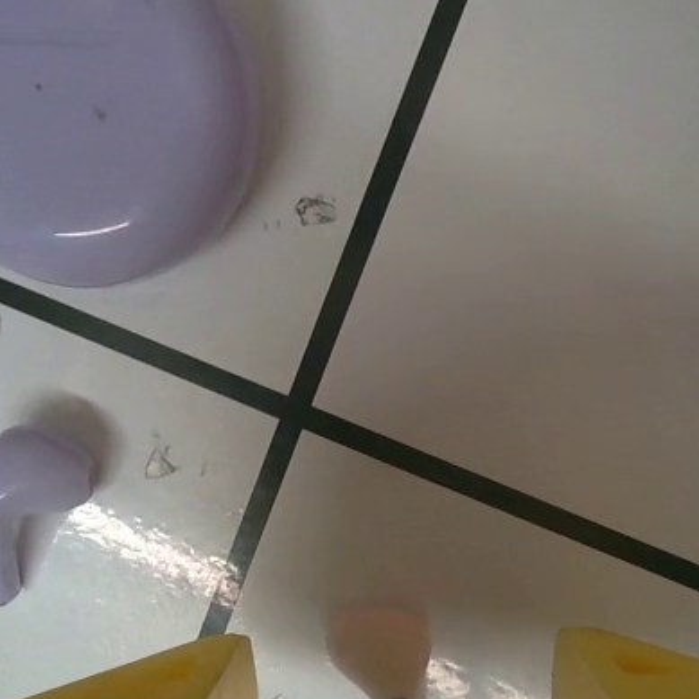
If a tool sits on the right side of the earbud at (35, 471) in the camera's view and pushes it sideways, will the earbud at (35, 471) move away from the gripper?

yes

If the lid at (78, 124) slid sideways at a constant speed, which way, left or right, would get it out of the photo sooner?

left

Judging by the camera image, is 'the gripper is not to the left of the earbud at (35, 471)' true or false?

true

From the camera's view, which side of the lid at (78, 124), right or left, is nearer to the gripper?

right

